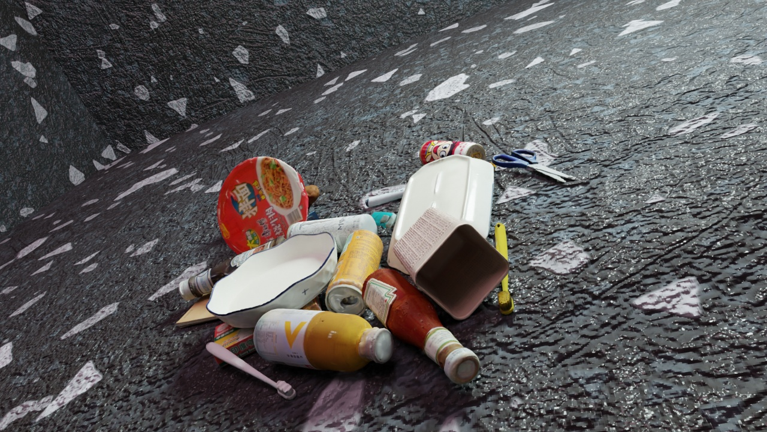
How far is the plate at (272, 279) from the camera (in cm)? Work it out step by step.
Edge pixels: (207, 309), (336, 248)
Physical size across the view ≈ 20.9 cm
Apparent size = √((336 - 207)² + (309 - 248)²) = 143 px
Focal length ≈ 550 px
Distance from the camera = focal length × physical size / apparent size = 550 × 20.9 / 143 = 80.4 cm
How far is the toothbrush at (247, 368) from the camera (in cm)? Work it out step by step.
Edge pixels: (207, 343), (295, 396)
Physical size across the view ≈ 12.8 cm
Apparent size = √((295 - 207)² + (396 - 343)²) = 103 px
Distance from the camera = focal length × physical size / apparent size = 550 × 12.8 / 103 = 68.3 cm
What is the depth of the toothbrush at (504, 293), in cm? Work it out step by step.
Edge pixels: (497, 223), (507, 314)
Physical size across the view ≈ 11.5 cm
Apparent size = √((507 - 497)² + (314 - 223)²) = 92 px
Distance from the camera = focal length × physical size / apparent size = 550 × 11.5 / 92 = 68.8 cm
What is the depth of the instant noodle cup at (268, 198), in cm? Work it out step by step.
Edge pixels: (258, 156), (258, 246)
Physical size across the view ≈ 16.7 cm
Apparent size = 246 - 156 = 90 px
Distance from the camera = focal length × physical size / apparent size = 550 × 16.7 / 90 = 102.1 cm
